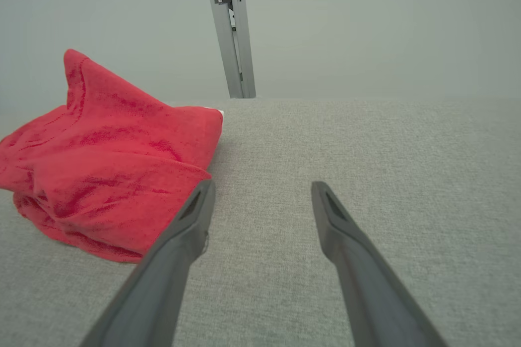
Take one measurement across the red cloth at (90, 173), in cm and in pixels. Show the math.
True size ≈ 13.5 cm
Endpoints: (45, 234), (150, 96)
Apparent size = √((150 − 45)² + (234 − 96)²) = 173 px
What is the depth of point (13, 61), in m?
0.73
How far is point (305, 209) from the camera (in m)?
0.19
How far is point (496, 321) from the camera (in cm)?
12.4
